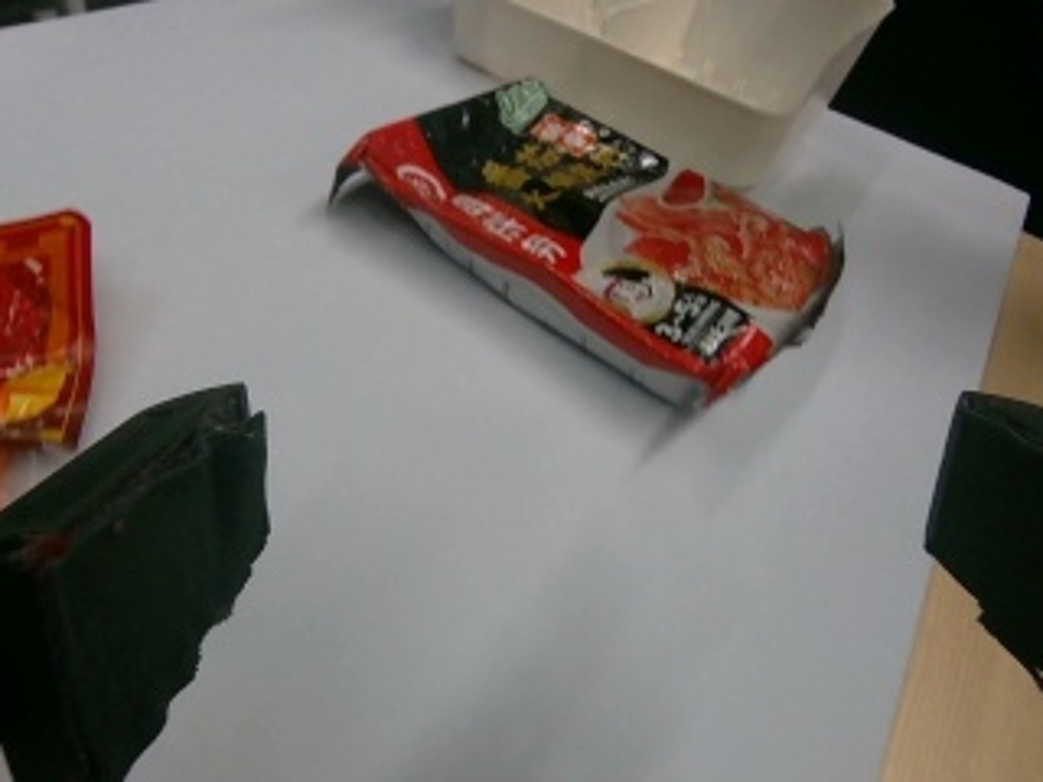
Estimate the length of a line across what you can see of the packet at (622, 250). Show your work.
Real span ~ 19.2 cm
Endpoints: (387, 127), (794, 340)
Apparent span = sqrt((794 - 387)**2 + (340 - 127)**2) = 459 px
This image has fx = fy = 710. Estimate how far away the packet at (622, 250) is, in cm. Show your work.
Distance from the camera = focal length * real span / apparent span = 710 * 19.2 / 459 = 29.7 cm
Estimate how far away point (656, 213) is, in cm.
30.6
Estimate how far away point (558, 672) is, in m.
0.19
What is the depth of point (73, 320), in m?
0.22
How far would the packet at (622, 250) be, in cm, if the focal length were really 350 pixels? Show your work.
Distance from the camera = focal length * real span / apparent span = 350 * 19.2 / 459 = 14.6 cm
